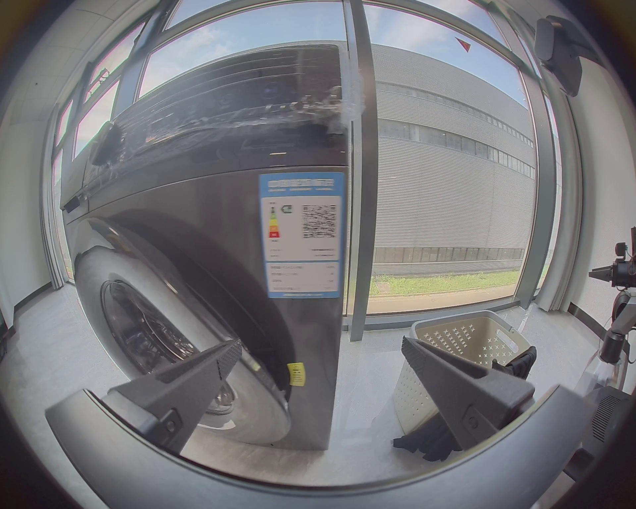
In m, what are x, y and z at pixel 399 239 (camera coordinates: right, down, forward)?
(0.374, -0.069, 0.734)

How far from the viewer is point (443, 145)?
0.605 metres

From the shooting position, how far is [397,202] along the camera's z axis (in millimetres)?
683

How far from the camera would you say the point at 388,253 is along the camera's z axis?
0.752 meters

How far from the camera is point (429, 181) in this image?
2.177ft

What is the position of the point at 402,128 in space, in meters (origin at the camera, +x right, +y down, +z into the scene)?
(0.371, -0.542, 0.590)

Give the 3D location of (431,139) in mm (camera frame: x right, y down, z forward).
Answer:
(519, -525, 600)

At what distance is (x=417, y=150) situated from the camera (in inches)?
24.63

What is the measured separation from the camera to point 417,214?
710mm

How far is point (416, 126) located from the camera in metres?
0.584

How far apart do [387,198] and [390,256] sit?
0.867ft

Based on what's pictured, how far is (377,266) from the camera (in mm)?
782

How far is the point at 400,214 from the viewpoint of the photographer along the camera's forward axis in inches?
27.75
